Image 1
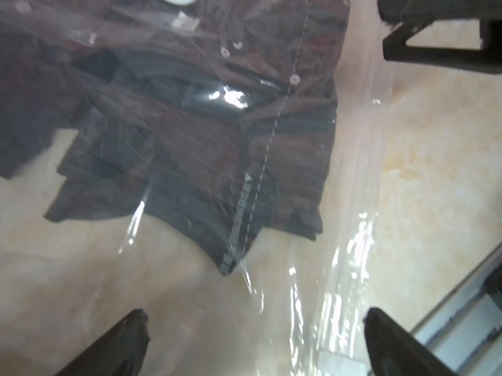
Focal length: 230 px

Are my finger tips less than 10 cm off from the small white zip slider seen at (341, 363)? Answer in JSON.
{"result": false}
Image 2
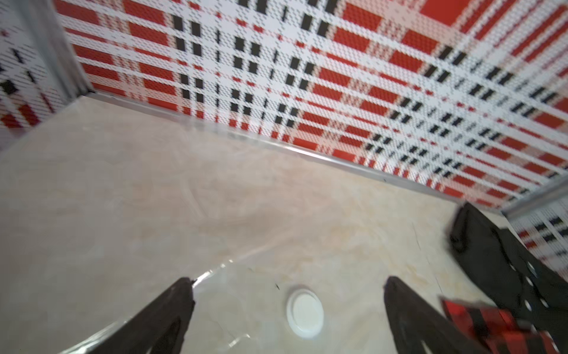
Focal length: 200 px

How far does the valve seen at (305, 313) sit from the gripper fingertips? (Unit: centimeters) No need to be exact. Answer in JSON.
{"result_cm": 24}
